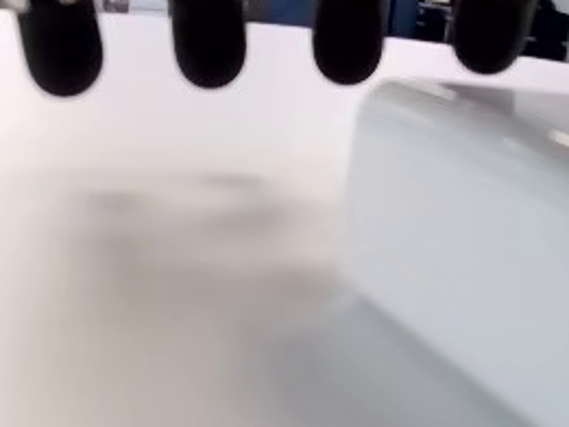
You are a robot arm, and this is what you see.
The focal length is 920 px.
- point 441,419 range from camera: 3.4 in.
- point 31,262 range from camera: 4.5 in.
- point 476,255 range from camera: 3.6 in.
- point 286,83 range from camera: 11.8 in.
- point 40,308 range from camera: 4.0 in.
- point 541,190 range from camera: 3.3 in.
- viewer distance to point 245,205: 5.9 in.
